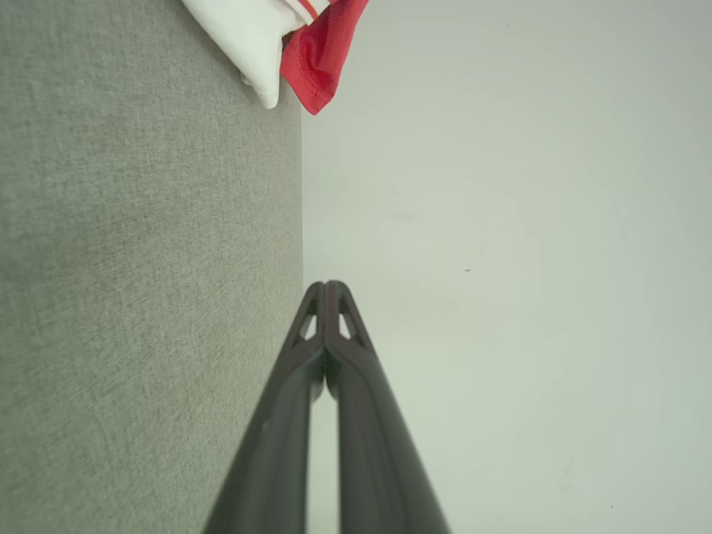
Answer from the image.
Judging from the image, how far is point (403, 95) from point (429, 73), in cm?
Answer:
Roughly 3.9 cm
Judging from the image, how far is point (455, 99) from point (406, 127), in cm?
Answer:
Roughly 6.7 cm
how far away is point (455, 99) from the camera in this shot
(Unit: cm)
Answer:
Roughly 45.4 cm
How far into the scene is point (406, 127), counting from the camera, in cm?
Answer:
Roughly 47.0 cm
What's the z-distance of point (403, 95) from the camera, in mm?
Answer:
Roughly 456 mm
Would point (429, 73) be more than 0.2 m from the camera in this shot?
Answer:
Yep
